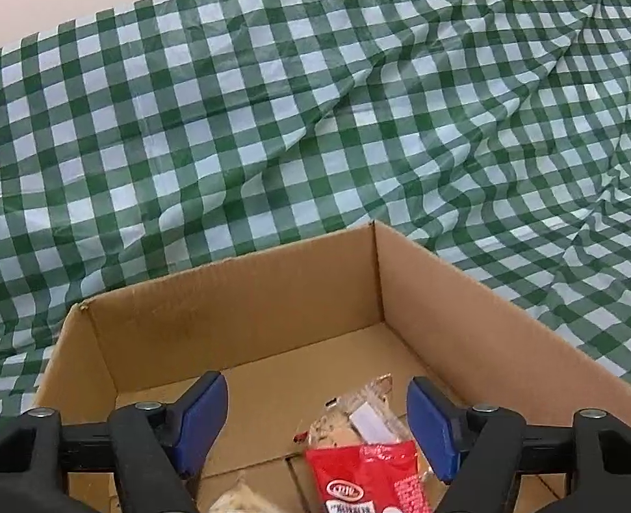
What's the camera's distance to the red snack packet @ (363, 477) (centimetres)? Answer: Its depth is about 24.0 centimetres.
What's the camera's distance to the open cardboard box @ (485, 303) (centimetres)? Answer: Its depth is about 28.3 centimetres.
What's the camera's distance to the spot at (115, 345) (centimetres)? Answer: Its depth is about 40.0 centimetres.
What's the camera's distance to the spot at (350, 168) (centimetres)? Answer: Its depth is about 68.0 centimetres.
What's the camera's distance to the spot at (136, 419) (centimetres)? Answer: Its depth is about 8.5 centimetres.
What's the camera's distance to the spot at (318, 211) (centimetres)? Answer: Its depth is about 66.7 centimetres.
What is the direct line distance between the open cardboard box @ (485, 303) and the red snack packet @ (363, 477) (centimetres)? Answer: 12.6 centimetres
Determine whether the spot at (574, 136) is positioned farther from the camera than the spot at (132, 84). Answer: Yep
